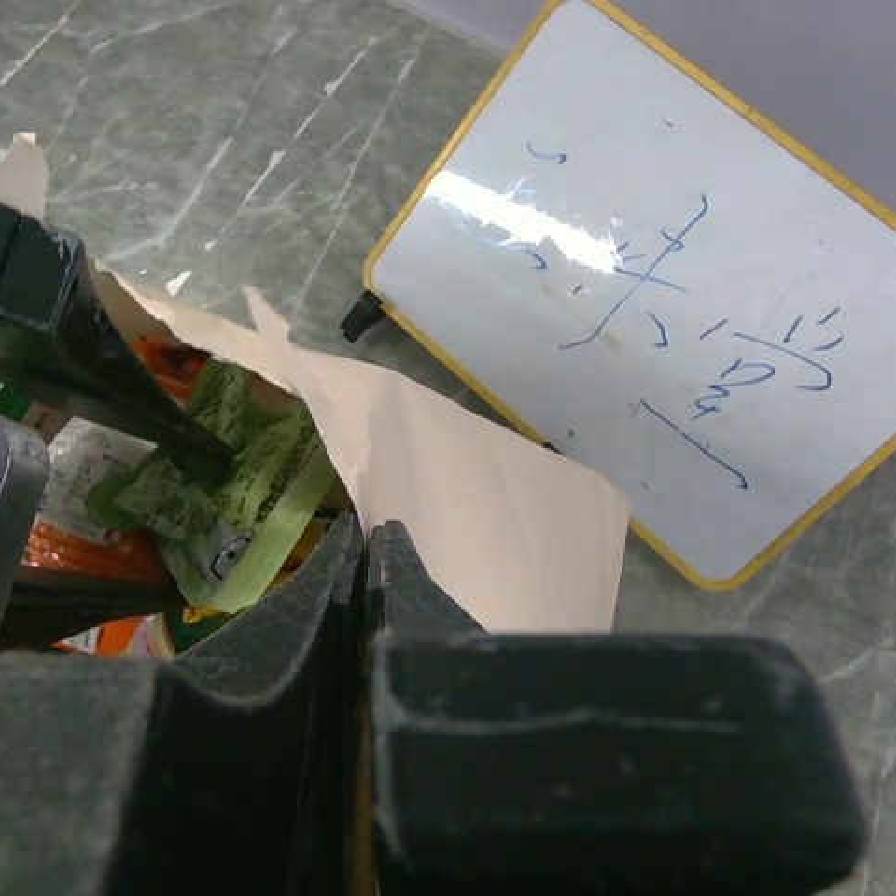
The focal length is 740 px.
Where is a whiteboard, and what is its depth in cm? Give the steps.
Pixel: (667, 297)
Endpoints: (471, 114), (869, 468)
Size in the image = √((869 - 471)² + (468 - 114)²) = 533 px
Physical size ≈ 29.6 cm
Depth = focal length × physical size / size in the image = 740 × 29.6 / 533 = 41.1 cm
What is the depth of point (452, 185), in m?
0.442
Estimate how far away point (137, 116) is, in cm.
55.3
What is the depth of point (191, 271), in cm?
51.8
